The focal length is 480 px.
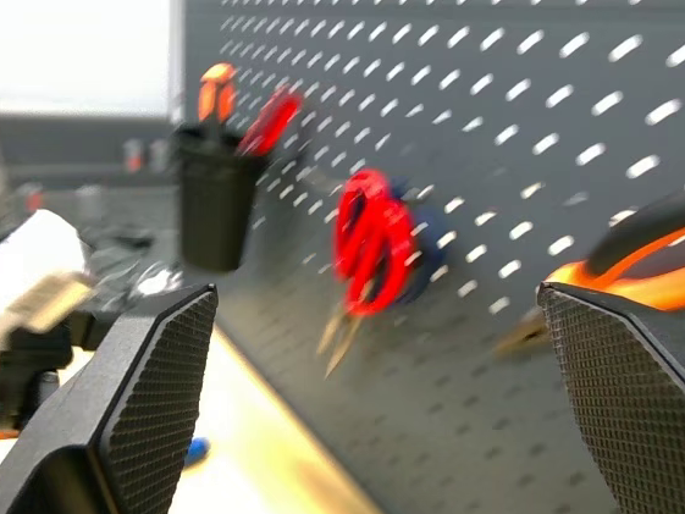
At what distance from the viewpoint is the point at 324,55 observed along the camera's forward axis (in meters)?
0.357

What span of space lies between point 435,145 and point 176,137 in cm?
22.4

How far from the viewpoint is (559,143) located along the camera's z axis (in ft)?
0.743

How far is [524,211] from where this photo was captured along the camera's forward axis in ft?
0.807

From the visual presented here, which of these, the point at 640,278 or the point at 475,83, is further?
the point at 475,83

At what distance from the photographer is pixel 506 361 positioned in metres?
0.269

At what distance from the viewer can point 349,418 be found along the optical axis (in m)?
0.416

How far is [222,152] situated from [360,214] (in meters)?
0.144

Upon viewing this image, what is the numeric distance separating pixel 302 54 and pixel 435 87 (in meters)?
0.146

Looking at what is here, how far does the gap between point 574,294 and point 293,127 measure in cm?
34.6

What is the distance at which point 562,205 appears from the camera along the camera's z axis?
0.754 ft

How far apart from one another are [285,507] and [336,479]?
54mm

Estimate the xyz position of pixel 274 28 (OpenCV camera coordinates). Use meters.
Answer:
(-0.059, -0.196, 0.408)

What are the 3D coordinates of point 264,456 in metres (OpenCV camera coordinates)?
(-0.074, 0.188, 0.452)

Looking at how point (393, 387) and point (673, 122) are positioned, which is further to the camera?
point (393, 387)

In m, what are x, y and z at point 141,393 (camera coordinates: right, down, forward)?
(-0.028, 0.019, 0.067)

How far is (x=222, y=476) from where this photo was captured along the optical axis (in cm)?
42.6

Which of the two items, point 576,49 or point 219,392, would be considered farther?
point 219,392

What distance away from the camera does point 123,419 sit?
0.062m

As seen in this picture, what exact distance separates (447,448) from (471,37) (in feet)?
0.830

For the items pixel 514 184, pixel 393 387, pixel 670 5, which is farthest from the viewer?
pixel 393 387

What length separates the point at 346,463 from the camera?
43.3 cm

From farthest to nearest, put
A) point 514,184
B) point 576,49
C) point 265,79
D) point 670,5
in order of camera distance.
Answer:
point 265,79 > point 514,184 > point 576,49 > point 670,5
